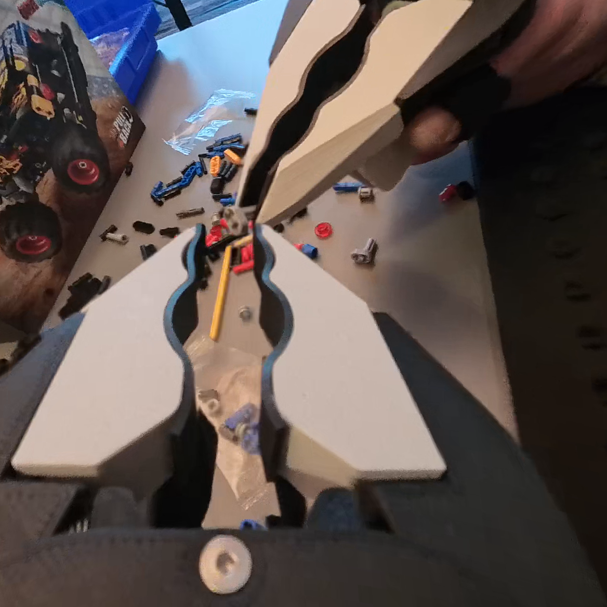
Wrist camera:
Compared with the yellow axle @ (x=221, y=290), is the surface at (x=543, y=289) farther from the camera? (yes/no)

no

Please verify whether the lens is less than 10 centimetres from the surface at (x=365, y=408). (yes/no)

yes

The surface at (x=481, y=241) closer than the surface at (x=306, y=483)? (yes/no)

no

